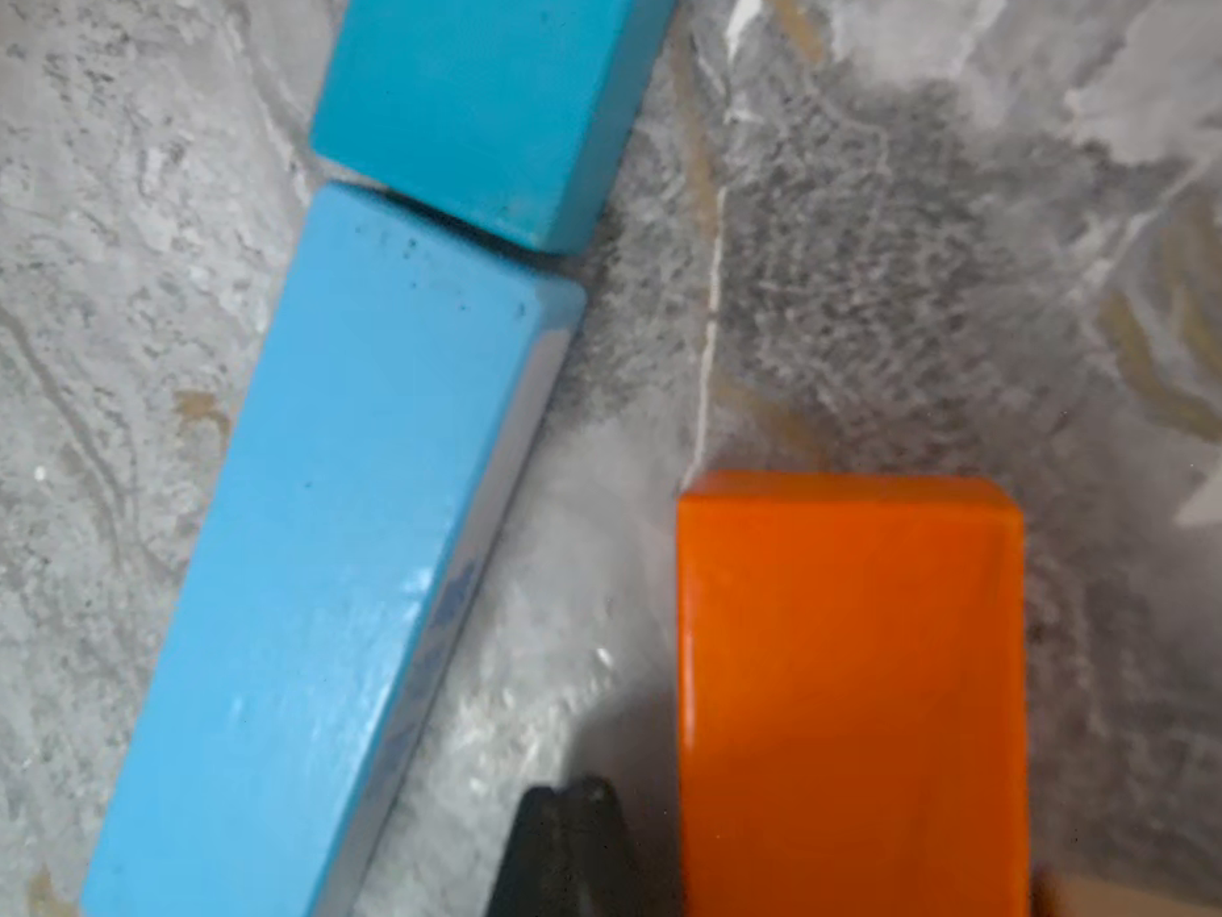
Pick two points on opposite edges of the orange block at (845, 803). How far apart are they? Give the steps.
Actual size ~ 2.7 cm
Opposite edges: (680, 806), (1024, 800)
Size in pixels = sqrt((1024 - 680)**2 + (806 - 800)**2) = 344 px
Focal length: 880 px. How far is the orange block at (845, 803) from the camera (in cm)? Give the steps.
Distance = focal length * actual size / size in pixels = 880 * 2.7 / 344 = 6.9 cm
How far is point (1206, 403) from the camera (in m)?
0.080
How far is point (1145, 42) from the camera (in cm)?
8.1
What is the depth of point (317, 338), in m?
0.092
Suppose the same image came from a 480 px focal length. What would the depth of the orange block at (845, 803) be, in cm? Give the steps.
Distance = focal length * actual size / size in pixels = 480 * 2.7 / 344 = 3.8 cm
